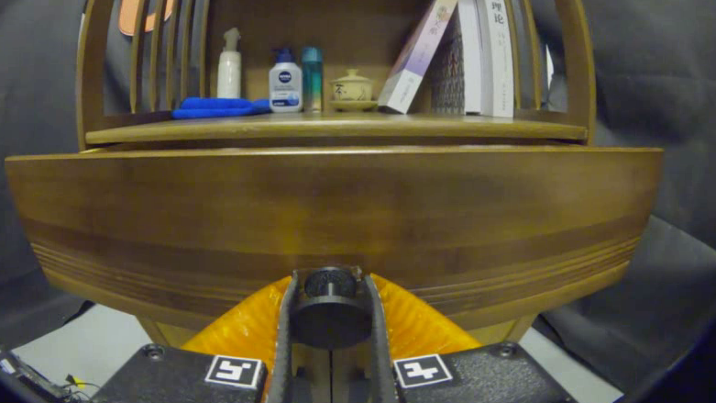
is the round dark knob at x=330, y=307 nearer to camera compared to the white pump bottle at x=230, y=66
yes
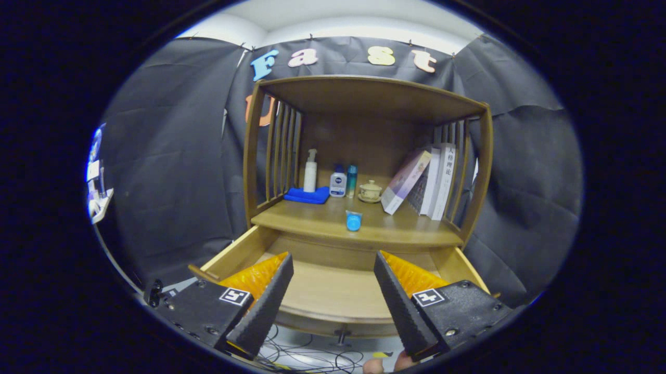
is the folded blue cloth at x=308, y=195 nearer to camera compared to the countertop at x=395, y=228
no
